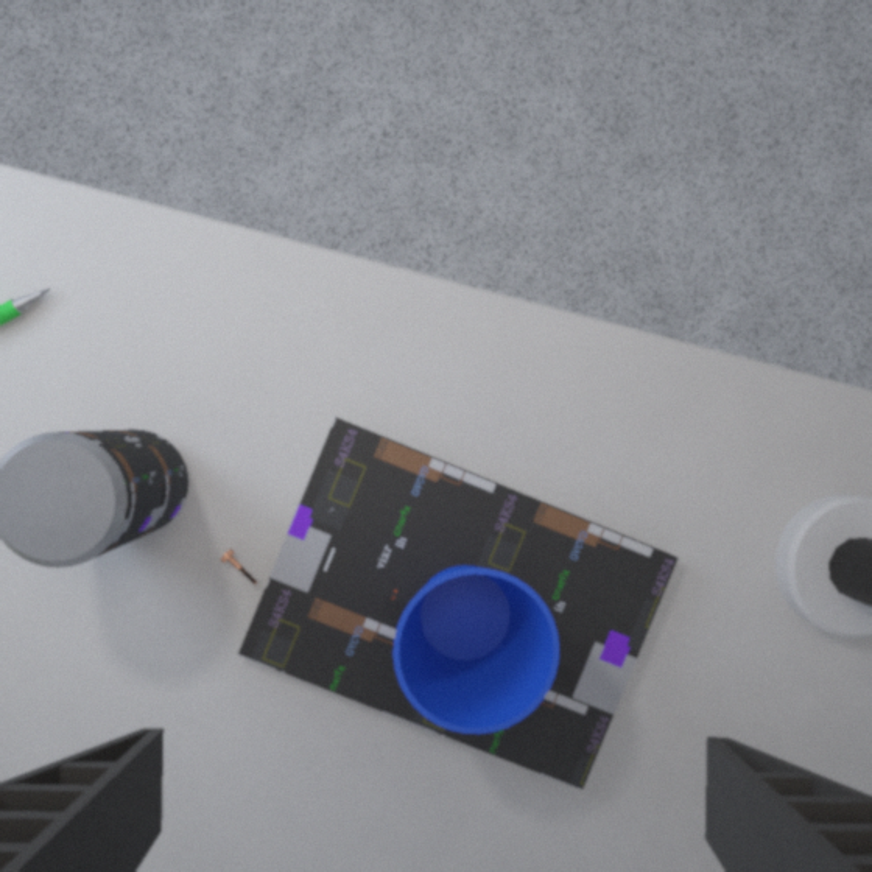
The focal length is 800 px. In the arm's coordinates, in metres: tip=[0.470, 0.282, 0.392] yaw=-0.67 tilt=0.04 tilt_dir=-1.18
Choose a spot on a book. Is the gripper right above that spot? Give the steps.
Book: at (421, 530)
Spot straight below the gripper: (411, 511)
Error right in the image ≈ 0.007 m
Error up in the image ≈ -0.011 m
Image right, in the arm's axes = (cos(yaw), sin(yaw)) = (cos(-0.67), sin(-0.67)) = (0.784, -0.621)
Image up, in the arm's axes = (-sin(yaw), cos(yaw)) = (0.621, 0.784)
Move = error right × image right + error up × image up = 0.007 × (0.784, -0.621) + (-0.011) × (0.621, 0.784) = (-0.001, -0.013) m
New position = tip + move = (0.470, 0.282) + (-0.001, -0.013) = (0.469, 0.269) m
Distance to move = √((-0.001)² + (-0.013)²) = 0.013 m
Lined up (within 0.02 m)? 0.013 < 0.02, so yes
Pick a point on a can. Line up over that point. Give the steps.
Can: at (87, 492)
Spot straight below the gripper: (411, 511)
Error right in the image ≈ -0.157 m
Error up in the image ≈ 0.019 m
Image right, in the arm's axes = (cos(yaw), sin(yaw)) = (cos(-0.67), sin(-0.67)) = (0.784, -0.621)
Image up, in the arm's axes = (-sin(yaw), cos(yaw)) = (0.621, 0.784)
Move = error right × image right + error up × image up = -0.157 × (0.784, -0.621) + 0.019 × (0.621, 0.784) = (-0.111, 0.112) m
New position = tip + move = (0.470, 0.282) + (-0.111, 0.112) = (0.359, 0.394) m
Distance to move = √((-0.111)² + 0.112²) = 0.158 m
Lined up before moving (within 0.02 m)? 0.158 ≥ 0.02, so no
